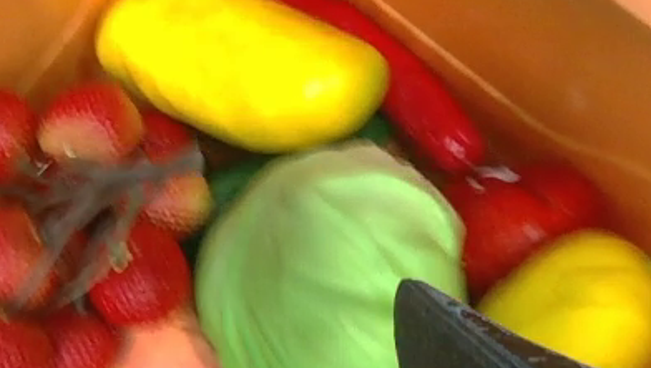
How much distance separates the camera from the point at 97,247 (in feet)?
0.76

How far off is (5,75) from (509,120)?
0.652 ft

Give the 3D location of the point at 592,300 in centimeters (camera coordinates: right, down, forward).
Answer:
(7.8, 3.5, 23.1)

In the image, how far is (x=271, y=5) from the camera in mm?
281

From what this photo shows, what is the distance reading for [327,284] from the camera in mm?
216

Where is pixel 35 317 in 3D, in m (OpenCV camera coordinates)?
(-0.098, 0.045, 0.230)

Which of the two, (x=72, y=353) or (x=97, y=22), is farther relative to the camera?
(x=97, y=22)

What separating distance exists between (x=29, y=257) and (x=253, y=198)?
79mm

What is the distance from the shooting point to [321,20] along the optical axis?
29.7 centimetres

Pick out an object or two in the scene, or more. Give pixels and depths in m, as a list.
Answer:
- green melon (326, 287): 0.216 m
- red chilli (425, 105): 0.294 m

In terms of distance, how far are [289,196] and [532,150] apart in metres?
0.11

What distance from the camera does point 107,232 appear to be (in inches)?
9.03

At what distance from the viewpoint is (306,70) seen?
266 mm

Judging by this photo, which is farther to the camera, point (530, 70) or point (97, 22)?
point (97, 22)

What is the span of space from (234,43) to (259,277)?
0.09 metres

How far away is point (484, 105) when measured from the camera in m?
0.29

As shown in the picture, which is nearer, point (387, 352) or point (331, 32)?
point (387, 352)

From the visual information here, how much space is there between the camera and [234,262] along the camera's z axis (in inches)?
9.26
